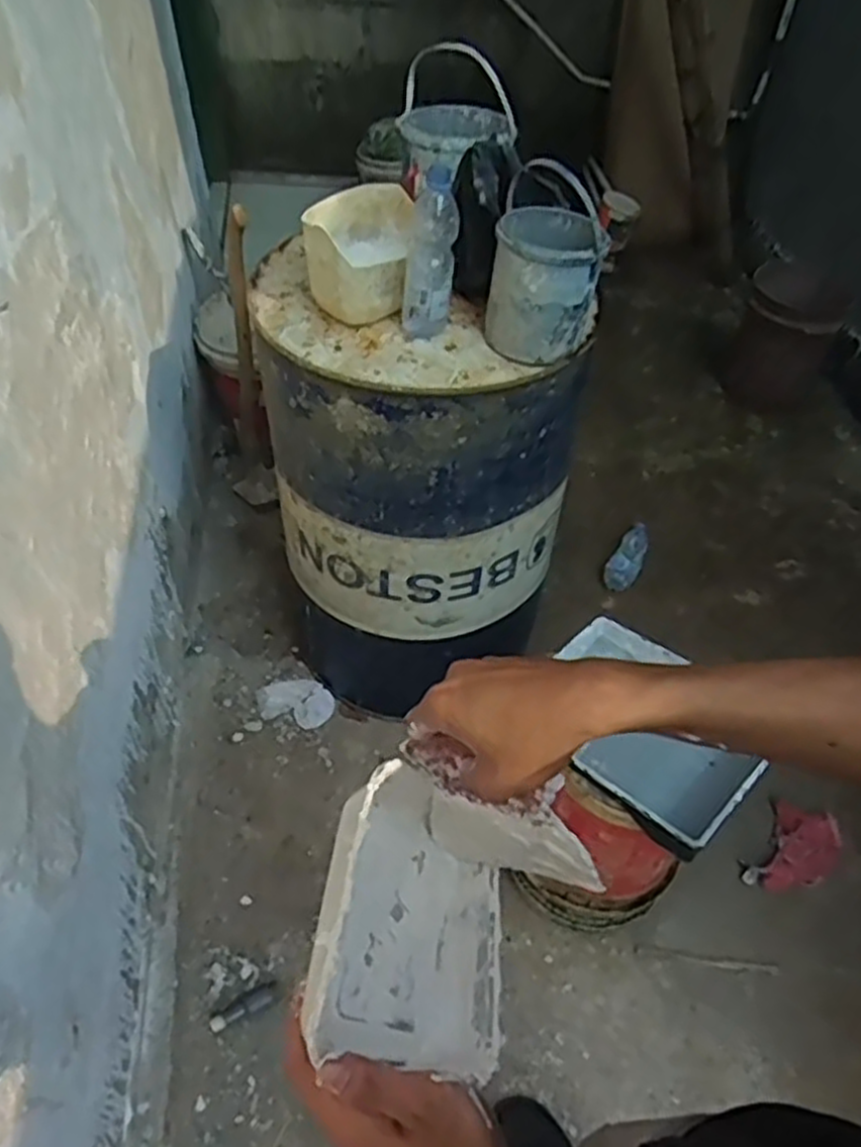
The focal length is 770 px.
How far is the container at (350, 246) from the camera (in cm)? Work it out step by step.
Edges: (358, 185), (358, 326)
True size ≈ 21.5 cm
Apparent size = 326 - 185 = 141 px
Depth = focal length * true size / apparent size = 770 * 21.5 / 141 = 117.4 cm
